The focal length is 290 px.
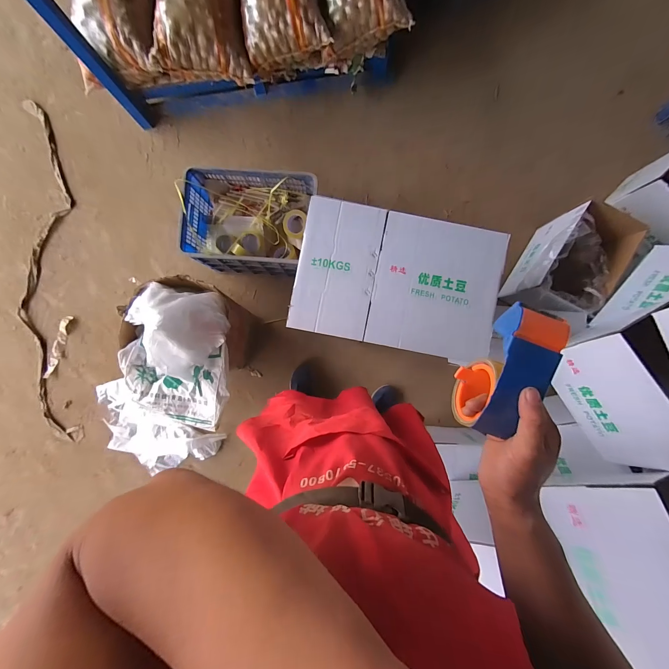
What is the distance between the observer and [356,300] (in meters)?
0.891

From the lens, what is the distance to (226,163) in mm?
1471

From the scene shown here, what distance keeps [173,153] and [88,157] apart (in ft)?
1.374

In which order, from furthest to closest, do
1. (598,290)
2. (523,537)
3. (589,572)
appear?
(598,290) → (589,572) → (523,537)

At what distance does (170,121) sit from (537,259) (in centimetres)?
181.6

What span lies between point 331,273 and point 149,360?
0.649m

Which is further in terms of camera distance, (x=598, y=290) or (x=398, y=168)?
(x=398, y=168)

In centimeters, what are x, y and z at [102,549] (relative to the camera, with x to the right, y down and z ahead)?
(-13.7, 12.7, 17.0)

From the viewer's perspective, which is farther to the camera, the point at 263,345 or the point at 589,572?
the point at 263,345

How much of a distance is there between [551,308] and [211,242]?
1.413 metres

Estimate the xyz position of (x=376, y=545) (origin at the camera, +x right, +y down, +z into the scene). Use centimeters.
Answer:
(3.7, 18.7, 25.5)

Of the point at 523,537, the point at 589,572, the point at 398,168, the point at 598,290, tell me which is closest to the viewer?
the point at 523,537

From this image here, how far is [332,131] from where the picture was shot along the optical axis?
4.721 feet

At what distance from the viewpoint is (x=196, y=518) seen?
17.0 centimetres

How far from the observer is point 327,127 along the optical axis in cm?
143.7

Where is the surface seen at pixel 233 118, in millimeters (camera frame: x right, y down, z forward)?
(-499, -1074, 1433)

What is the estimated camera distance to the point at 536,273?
113.7 centimetres

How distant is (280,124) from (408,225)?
3.388ft

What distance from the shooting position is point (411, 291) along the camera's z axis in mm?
900

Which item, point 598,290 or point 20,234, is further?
point 20,234

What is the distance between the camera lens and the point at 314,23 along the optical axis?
109.3 cm

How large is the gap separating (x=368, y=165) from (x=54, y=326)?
1.752m

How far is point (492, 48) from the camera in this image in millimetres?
1693
